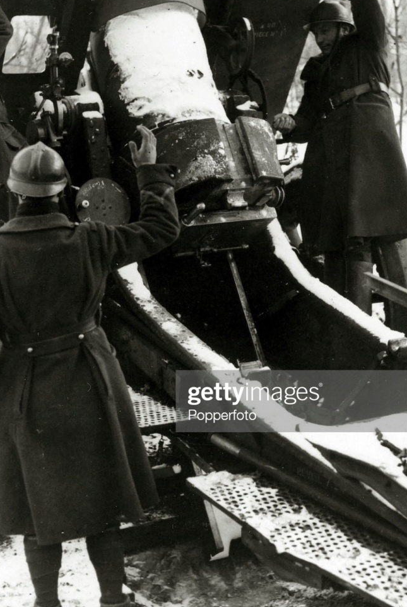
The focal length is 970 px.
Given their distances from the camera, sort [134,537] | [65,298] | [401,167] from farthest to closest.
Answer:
[401,167] → [134,537] → [65,298]

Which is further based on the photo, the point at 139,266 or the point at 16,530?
the point at 139,266

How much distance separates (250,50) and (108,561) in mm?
2346

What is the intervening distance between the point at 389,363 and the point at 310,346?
1.52 ft

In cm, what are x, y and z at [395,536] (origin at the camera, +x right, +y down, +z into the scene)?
(53, 64, 271)

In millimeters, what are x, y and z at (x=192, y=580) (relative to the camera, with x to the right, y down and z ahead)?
(-39, 979, 3504)

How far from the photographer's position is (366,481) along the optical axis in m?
2.70

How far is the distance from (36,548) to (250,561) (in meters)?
0.91

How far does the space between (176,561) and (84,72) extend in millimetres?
2126

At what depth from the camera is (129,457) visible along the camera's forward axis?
10.3ft

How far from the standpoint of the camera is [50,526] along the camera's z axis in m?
2.97

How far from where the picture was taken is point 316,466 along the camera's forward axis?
2922 millimetres

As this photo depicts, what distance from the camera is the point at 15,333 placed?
2984 mm

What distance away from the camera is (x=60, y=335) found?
2.99 meters

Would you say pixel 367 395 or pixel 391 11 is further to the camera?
pixel 391 11

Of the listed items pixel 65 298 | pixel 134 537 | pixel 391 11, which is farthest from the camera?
pixel 391 11

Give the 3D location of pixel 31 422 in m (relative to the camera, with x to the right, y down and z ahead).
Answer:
(-0.52, 0.36, 2.97)

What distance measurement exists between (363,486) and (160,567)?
1118 mm

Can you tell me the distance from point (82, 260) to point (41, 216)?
189 millimetres

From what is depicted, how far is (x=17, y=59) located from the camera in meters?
8.89

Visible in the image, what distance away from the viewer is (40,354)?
9.74 feet

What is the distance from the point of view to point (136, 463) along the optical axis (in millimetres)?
3155

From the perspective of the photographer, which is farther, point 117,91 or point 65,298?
point 117,91
